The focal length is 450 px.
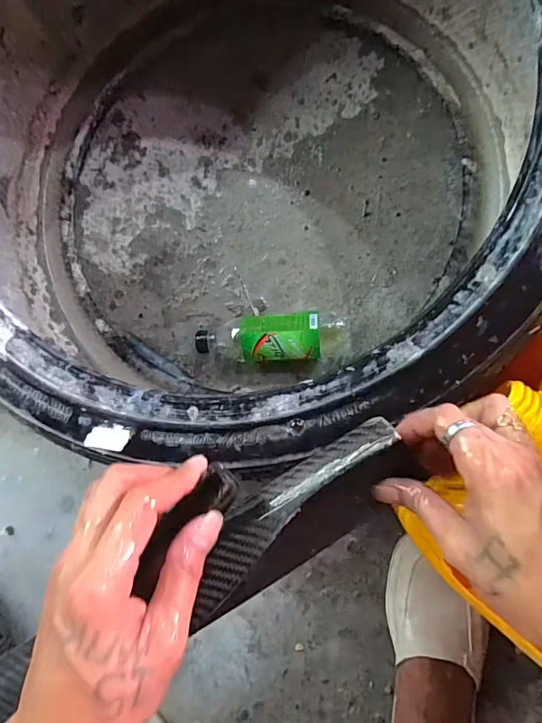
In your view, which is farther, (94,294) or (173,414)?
(94,294)

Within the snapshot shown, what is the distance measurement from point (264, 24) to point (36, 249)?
430mm

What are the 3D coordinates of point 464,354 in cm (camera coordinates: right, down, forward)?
(13.3, -0.5, 30.7)

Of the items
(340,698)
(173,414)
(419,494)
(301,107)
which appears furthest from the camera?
(301,107)

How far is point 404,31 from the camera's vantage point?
1.902ft

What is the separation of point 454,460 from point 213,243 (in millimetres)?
452

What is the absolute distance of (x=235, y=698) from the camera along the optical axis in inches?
22.34

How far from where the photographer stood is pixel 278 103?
0.603 m

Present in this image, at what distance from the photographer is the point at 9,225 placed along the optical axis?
0.571 meters

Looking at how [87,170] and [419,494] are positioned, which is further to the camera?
[87,170]

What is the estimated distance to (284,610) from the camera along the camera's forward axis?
565 millimetres

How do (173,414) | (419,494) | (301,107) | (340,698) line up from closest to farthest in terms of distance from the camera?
1. (419,494)
2. (173,414)
3. (340,698)
4. (301,107)

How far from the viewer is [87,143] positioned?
61.9cm

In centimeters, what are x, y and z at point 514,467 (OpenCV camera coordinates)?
(12.3, 5.4, 22.7)

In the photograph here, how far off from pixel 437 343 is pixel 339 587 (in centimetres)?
38.3

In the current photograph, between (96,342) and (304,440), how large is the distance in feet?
1.254

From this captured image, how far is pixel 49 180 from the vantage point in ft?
2.046

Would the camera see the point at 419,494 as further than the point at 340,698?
No

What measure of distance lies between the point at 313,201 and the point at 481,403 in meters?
0.395

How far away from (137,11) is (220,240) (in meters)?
0.339

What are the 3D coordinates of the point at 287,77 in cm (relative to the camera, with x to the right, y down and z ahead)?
(2.1, -37.9, 60.0)

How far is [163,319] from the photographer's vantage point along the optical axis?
60.5 cm

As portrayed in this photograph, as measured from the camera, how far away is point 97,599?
0.658 ft
